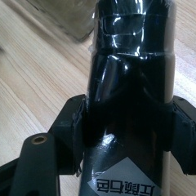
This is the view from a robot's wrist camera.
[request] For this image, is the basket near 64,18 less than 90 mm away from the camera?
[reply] no
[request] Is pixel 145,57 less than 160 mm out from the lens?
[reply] yes
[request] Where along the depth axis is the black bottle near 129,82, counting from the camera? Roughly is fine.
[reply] approximately 73 mm
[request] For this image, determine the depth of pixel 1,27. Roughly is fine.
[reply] approximately 224 mm
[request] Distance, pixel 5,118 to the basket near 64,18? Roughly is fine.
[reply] approximately 128 mm
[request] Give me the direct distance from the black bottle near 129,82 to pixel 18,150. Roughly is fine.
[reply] approximately 163 mm
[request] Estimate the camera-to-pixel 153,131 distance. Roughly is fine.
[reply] approximately 75 mm
